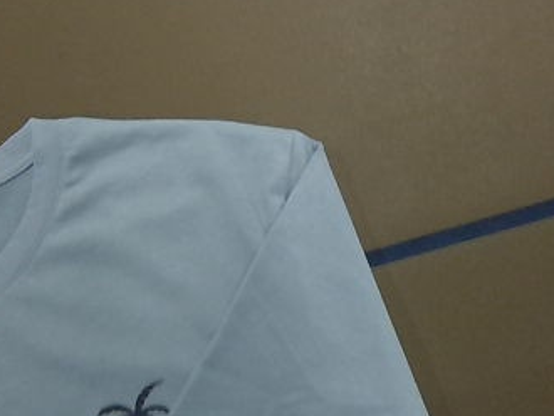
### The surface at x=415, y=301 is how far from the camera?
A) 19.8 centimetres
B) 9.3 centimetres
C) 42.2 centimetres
C) 42.2 centimetres

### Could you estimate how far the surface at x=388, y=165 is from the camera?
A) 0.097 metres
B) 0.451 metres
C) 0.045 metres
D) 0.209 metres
B) 0.451 metres

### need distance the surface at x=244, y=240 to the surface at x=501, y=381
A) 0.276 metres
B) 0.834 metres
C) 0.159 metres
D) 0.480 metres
C) 0.159 metres

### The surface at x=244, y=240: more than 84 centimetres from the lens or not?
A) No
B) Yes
A) No

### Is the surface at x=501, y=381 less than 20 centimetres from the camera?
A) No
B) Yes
A) No

